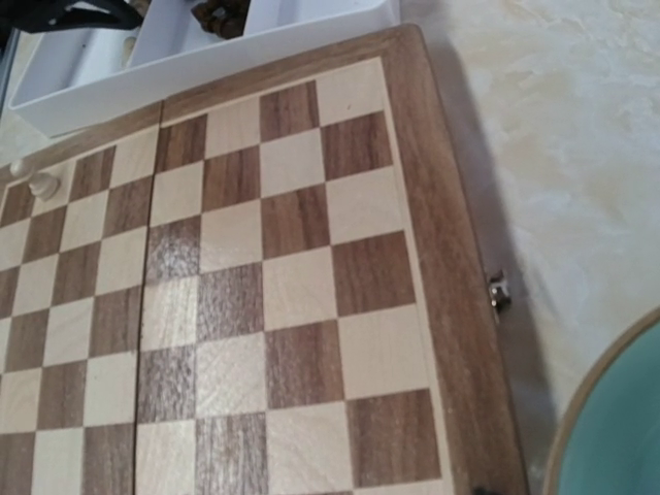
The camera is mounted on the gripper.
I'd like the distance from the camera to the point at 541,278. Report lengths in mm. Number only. 199
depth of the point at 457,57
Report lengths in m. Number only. 0.261
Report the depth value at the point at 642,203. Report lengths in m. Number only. 0.198
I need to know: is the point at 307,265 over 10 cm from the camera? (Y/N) Y
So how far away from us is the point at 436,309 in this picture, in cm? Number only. 18.3
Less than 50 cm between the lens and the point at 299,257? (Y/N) Y
